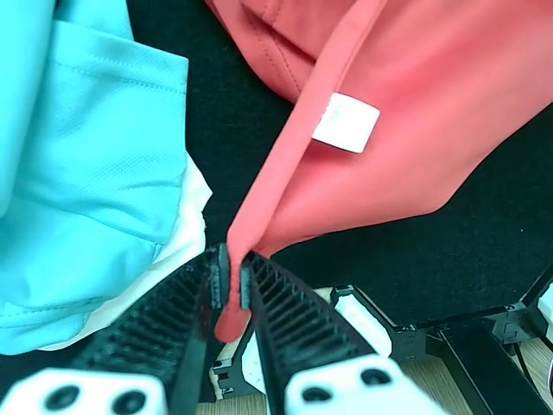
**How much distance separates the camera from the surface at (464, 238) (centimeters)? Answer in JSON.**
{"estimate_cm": 25.1}

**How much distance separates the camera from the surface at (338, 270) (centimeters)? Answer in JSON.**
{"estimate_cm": 25.6}

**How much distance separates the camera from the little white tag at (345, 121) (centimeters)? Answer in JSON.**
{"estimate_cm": 14.5}

